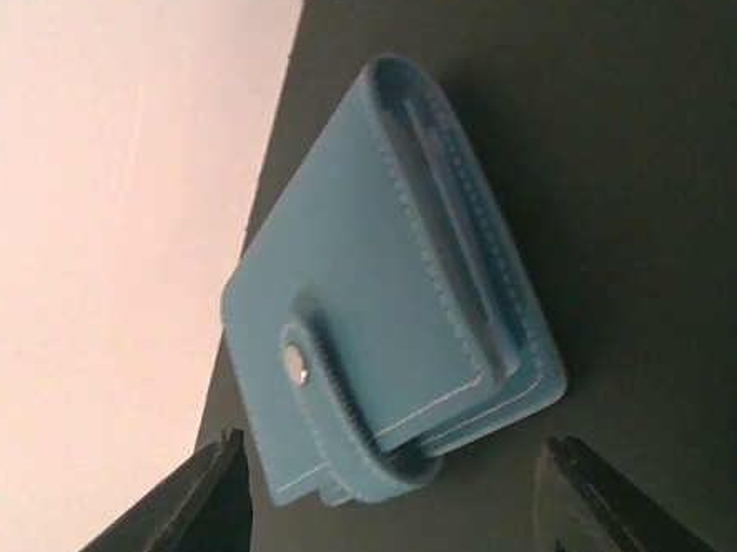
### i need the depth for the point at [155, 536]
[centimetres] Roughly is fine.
About 7 cm.

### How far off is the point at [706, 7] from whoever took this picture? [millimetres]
It's 93 mm away.

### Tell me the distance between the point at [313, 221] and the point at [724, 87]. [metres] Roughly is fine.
About 0.09 m.

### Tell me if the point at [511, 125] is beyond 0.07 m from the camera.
Yes.

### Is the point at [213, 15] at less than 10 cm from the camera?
No.

